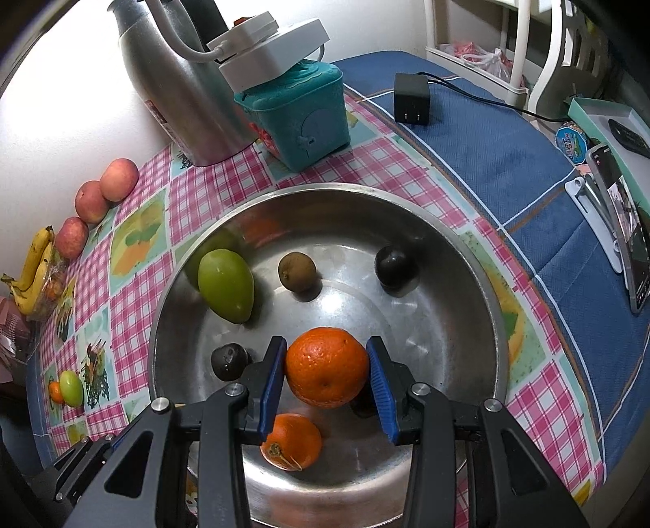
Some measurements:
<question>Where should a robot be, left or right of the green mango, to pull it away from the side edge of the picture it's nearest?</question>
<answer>right</answer>
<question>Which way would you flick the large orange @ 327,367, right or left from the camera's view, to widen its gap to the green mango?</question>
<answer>right</answer>
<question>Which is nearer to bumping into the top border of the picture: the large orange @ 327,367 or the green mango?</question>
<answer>the green mango</answer>
